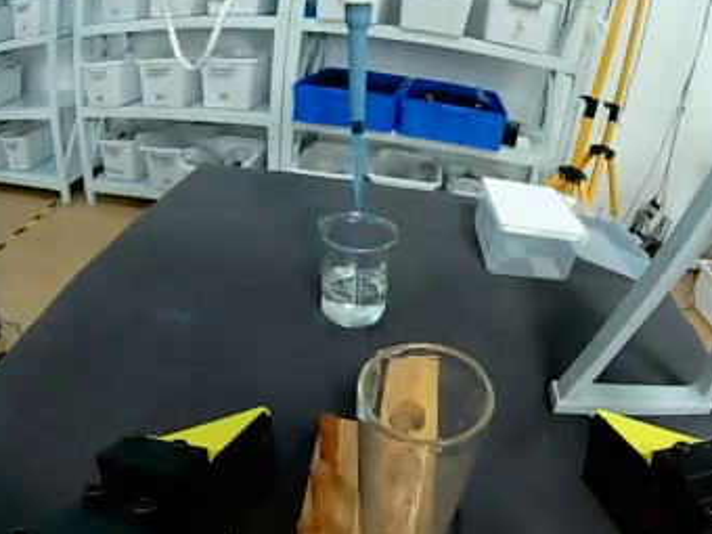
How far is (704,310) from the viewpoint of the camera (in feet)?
5.475

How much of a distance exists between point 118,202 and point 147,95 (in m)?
0.656

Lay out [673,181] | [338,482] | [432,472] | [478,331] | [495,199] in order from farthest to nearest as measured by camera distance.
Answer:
[673,181] → [495,199] → [478,331] → [338,482] → [432,472]

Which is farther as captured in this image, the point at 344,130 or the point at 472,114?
the point at 344,130

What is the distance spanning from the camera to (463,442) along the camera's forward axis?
64 mm

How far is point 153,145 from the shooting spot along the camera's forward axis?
198.9 cm

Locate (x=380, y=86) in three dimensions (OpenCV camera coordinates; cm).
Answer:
(9.5, -86.9, 201.6)

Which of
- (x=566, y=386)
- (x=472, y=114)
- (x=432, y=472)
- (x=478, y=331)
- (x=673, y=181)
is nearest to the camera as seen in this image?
(x=432, y=472)

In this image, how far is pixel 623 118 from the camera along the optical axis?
6.448 ft

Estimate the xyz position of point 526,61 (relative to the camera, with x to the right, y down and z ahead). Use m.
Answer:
(0.614, -0.777, 1.440)

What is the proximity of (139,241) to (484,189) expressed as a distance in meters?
0.420

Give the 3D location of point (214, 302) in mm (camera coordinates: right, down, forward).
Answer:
(-134, 33, 401)

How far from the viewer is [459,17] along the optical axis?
1.382 metres

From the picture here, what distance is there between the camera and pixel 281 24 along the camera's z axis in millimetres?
1560

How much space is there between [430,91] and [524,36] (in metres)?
0.649

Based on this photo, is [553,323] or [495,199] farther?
[495,199]

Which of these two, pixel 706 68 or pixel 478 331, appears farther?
pixel 706 68

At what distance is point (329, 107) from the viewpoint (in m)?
1.654

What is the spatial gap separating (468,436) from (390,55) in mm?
2259

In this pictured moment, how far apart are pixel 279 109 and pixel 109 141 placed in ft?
3.313

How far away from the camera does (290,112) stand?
175.4 centimetres

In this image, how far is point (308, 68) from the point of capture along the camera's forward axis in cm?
196.5

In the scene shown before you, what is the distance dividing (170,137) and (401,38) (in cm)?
130.1
